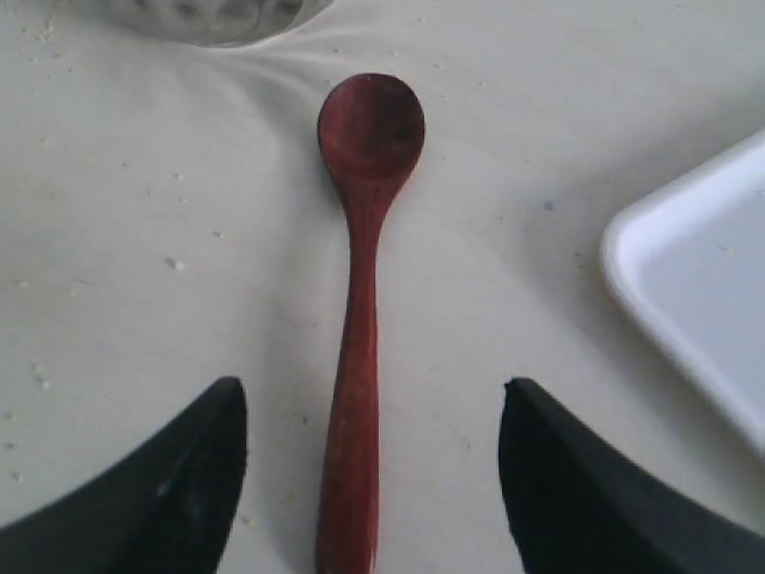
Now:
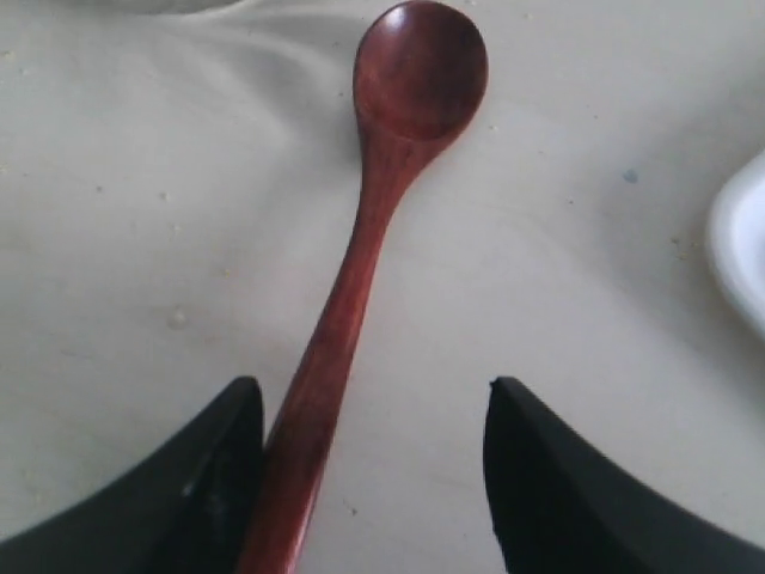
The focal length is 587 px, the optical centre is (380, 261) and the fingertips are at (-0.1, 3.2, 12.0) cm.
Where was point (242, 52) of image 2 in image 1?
[252, 80]
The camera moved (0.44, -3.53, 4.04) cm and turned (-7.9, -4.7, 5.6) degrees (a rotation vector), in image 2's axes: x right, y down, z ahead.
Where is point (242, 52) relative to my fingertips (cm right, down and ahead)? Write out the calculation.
Same point in image 1: (252, 80)
Lens distortion: small
Corrected for the turn = (252, 80) rotated by (7.9, 4.7, -5.6) degrees = (275, 3)
Shift in y = 3 − 52 = -49 px
Pixels from centre = 3 − 261 = -258 px
Depth = (focal length × move down − pixels from centre × move ahead) / shift = (587 × (-3.53) − (-258) × 4.04) / (-49) = (-2072.11 − (-1042.32)) / (-49) = -1029.79 / (-49) = 21.0 cm
Right of the camera = (x − centre x) × depth / focal length = (242 − 380) × 21.0 / 587 = -4.9 cm
Down from the camera = (y − centre y) × depth / focal length = (52 − 261) × 21.0 / 587 = -7.5 cm
From the fingertips = (right, down, depth) − fingertips = (-4.9, -7.5, 21.0) − (-0.1, 3.2, 12.0) = (-4.8, -10.7, 9.0) cm
Is that point where the fingertips would close? no
